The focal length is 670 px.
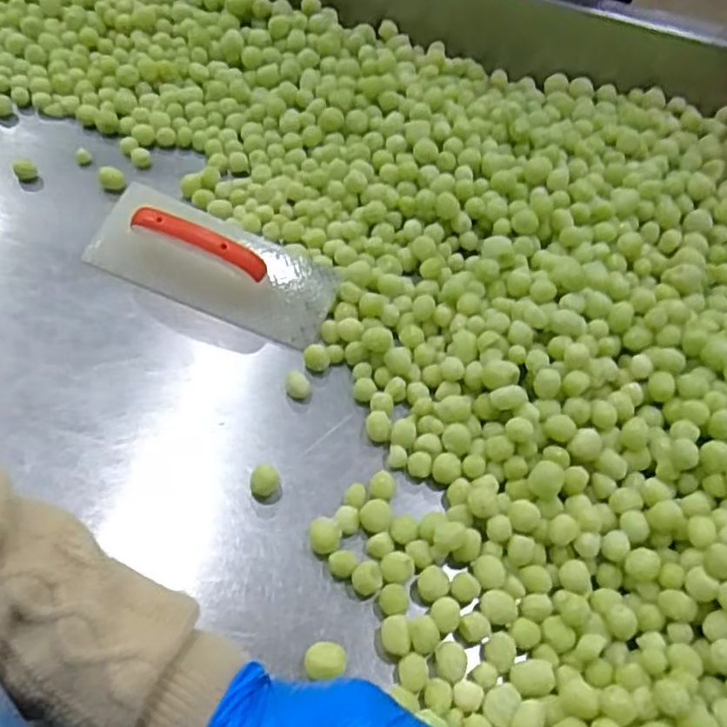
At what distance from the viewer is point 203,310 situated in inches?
29.35

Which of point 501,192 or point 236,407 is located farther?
point 501,192

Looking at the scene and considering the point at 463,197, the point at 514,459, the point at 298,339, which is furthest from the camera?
the point at 463,197

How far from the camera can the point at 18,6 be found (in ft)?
3.170

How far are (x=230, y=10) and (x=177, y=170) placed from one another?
306mm

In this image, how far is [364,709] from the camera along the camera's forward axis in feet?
0.966

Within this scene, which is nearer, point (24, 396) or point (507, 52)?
point (24, 396)

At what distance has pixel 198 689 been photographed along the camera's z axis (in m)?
0.297

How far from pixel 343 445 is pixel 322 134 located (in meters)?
0.463

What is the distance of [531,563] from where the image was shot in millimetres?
597

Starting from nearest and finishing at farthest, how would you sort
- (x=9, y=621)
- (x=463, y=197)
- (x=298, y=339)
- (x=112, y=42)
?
(x=9, y=621) < (x=298, y=339) < (x=463, y=197) < (x=112, y=42)

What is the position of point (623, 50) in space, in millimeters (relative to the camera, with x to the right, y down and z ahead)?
(390, -468, 997)

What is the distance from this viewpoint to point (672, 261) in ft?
2.620

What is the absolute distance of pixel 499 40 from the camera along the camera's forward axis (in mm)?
1020

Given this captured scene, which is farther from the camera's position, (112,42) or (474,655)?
(112,42)

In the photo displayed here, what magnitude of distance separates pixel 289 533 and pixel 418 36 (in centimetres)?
82.9

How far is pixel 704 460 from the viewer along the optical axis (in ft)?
2.034

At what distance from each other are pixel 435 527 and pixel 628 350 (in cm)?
30.4

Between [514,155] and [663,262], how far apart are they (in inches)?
9.46

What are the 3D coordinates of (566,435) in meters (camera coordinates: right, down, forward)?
(0.200, 0.071, 0.655)

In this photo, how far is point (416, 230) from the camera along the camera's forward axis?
0.817m

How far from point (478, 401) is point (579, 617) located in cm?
22.3

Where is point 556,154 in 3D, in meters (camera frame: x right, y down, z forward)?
(0.251, -0.271, 0.863)
